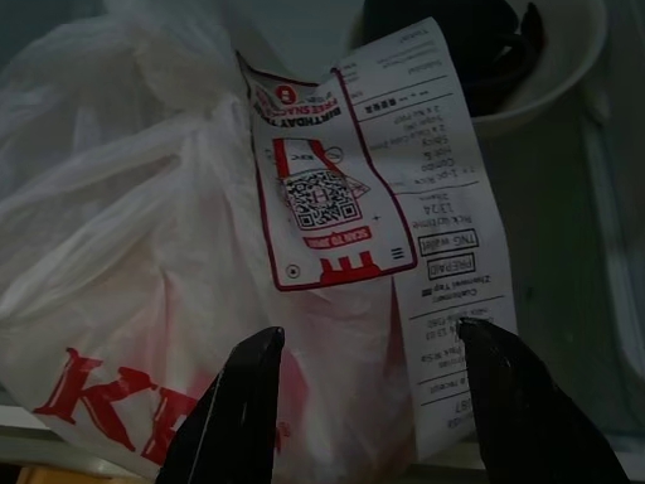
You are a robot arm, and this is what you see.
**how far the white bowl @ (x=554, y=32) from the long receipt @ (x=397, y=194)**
approx. 195 mm

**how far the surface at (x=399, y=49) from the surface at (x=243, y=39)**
approx. 68 mm

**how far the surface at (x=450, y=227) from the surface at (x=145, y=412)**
approx. 144 mm

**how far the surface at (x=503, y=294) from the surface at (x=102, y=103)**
approx. 180 mm

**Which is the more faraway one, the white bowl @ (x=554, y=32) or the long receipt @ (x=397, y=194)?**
the white bowl

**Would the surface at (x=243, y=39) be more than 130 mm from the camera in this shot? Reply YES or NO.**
YES

